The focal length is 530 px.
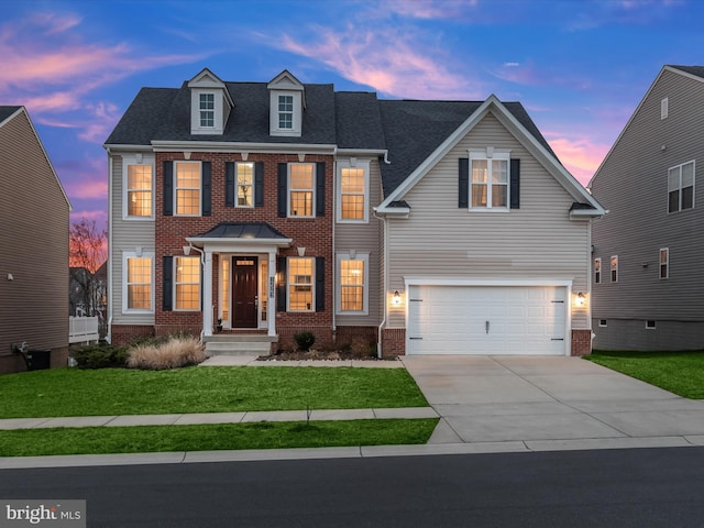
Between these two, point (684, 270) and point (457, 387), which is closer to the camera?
point (457, 387)

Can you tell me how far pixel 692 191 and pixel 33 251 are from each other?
91.7 feet

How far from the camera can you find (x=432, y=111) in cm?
2294

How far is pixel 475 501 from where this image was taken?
5.86 m

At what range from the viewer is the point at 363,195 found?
19719mm

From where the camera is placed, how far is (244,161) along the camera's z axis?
62.8 ft

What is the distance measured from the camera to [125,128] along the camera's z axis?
19.8 metres

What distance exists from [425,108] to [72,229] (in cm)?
3770

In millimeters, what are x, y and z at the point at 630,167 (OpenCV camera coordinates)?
(13802, -4764, 26312)

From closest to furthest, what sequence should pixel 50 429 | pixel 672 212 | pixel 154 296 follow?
pixel 50 429
pixel 154 296
pixel 672 212

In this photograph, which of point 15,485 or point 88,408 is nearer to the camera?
point 15,485

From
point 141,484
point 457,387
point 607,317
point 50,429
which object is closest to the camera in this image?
point 141,484

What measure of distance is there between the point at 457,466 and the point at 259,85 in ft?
62.3

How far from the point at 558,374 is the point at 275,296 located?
946 centimetres

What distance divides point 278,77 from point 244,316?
8.83 metres

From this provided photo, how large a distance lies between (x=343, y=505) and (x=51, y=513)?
3122 mm

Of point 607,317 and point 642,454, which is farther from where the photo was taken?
point 607,317

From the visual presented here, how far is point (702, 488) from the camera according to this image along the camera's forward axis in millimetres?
6199

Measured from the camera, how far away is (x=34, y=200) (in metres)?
23.2

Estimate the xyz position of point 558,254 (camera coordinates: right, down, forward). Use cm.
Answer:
(671, -30, 1730)

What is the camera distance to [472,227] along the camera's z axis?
1728 centimetres

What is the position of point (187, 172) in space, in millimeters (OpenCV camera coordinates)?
(-5907, -3299, 19094)

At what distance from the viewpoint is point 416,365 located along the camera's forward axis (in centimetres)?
1520
